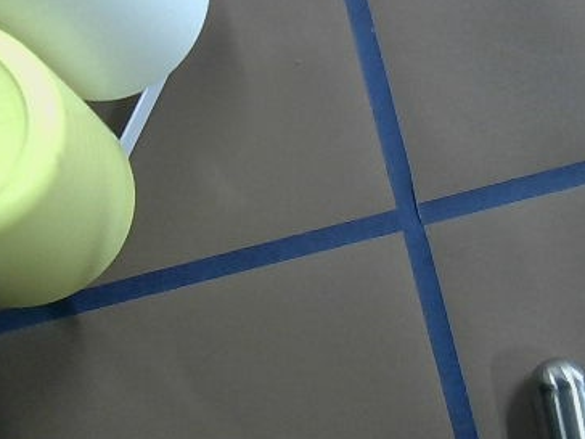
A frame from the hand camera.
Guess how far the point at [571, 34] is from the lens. 32.1 centimetres
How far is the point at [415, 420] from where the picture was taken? 31.5 centimetres
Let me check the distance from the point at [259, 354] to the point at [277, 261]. 4.1 centimetres
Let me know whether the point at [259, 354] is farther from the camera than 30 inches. no
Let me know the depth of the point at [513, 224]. 31.7 centimetres
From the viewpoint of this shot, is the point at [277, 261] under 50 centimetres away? yes
